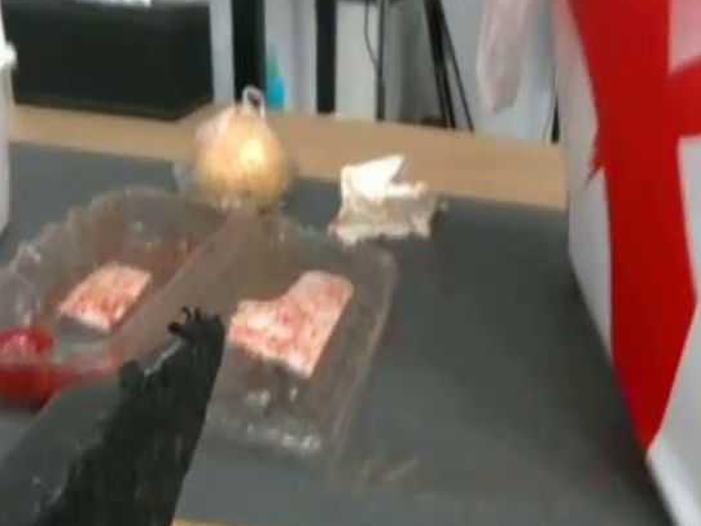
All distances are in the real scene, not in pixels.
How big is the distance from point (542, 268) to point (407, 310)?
131 mm

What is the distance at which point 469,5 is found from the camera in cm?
283.8

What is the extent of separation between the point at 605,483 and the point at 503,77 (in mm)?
158

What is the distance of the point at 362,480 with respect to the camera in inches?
11.67

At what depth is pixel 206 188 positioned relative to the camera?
1.799 ft

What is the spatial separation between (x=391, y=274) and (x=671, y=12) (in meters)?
0.26

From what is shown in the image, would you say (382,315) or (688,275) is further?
(382,315)

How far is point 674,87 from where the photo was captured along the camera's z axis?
9.02 inches

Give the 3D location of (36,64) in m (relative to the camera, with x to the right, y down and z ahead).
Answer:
(-0.377, -0.179, 0.843)

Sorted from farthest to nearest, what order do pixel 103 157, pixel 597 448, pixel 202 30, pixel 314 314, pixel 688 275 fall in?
1. pixel 202 30
2. pixel 103 157
3. pixel 314 314
4. pixel 597 448
5. pixel 688 275

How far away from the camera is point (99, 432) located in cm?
9.6

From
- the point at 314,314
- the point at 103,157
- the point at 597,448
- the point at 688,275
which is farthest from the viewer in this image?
the point at 103,157

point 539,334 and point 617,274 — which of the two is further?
point 539,334

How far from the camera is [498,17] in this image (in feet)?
0.98

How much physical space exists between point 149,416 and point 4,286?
34.0 centimetres

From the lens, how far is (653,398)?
0.26m

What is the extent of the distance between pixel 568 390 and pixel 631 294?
95mm

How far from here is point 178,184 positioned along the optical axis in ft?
2.03

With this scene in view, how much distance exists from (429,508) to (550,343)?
0.16m

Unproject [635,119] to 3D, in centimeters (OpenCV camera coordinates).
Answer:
(11.8, -4.5, 25.2)

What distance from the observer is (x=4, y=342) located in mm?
343

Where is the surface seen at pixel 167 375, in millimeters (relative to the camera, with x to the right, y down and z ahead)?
(-31, 15, 113)
